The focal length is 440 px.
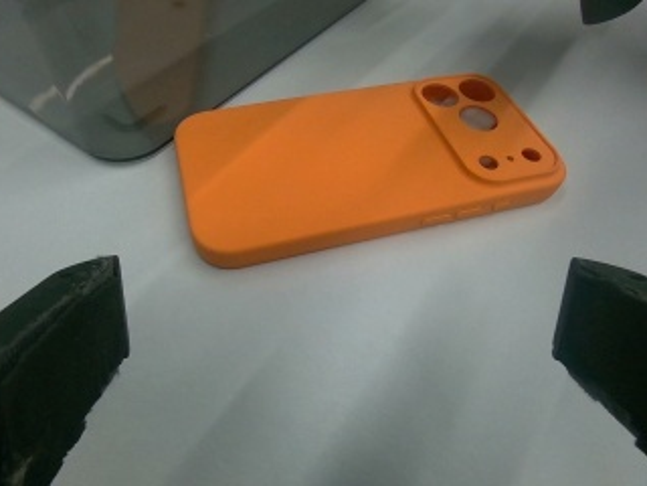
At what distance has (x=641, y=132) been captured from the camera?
22.2cm

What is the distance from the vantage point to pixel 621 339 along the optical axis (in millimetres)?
66

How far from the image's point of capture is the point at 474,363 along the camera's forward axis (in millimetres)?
144

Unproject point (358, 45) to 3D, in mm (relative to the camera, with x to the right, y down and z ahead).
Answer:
(20, -111, 247)

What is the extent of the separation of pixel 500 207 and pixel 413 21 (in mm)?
151

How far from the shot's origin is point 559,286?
16.5cm

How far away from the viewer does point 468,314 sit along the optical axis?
15.5cm

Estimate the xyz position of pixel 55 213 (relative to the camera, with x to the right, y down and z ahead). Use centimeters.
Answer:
(-10.4, -1.1, 16.4)

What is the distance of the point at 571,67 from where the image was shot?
0.824 feet

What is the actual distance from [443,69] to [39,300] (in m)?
0.230

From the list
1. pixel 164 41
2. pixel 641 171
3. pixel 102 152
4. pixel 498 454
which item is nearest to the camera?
pixel 498 454

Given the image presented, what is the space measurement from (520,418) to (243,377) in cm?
8.5

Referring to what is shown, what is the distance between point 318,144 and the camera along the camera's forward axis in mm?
180

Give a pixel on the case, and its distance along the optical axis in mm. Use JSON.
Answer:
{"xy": [348, 173], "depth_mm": 173}

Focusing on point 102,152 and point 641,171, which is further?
point 641,171

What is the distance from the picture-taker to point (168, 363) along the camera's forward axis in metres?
0.135

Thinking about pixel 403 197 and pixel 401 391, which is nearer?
pixel 401 391

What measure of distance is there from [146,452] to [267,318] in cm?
5.3
